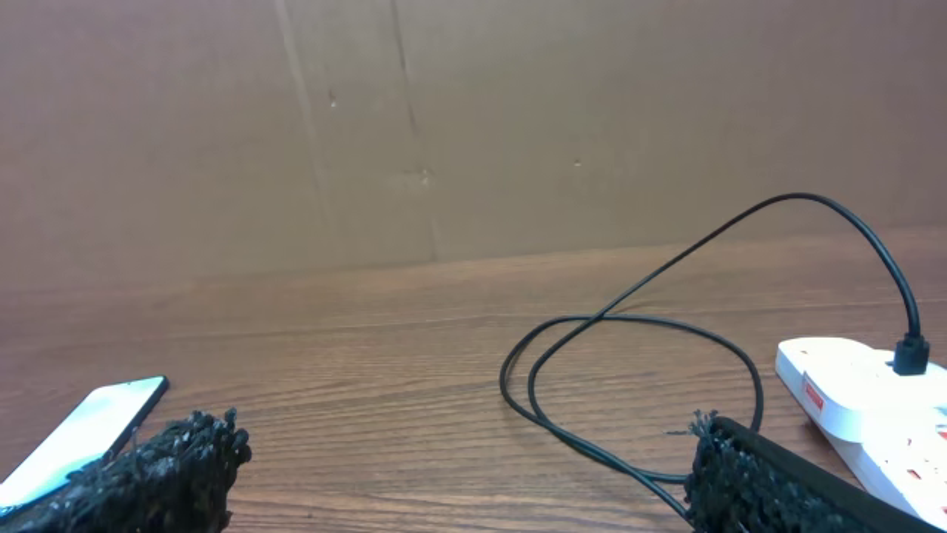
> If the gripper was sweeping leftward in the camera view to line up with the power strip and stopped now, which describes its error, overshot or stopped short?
Overshot
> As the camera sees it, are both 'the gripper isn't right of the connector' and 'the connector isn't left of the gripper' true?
Yes
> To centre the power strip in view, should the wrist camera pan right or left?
Right
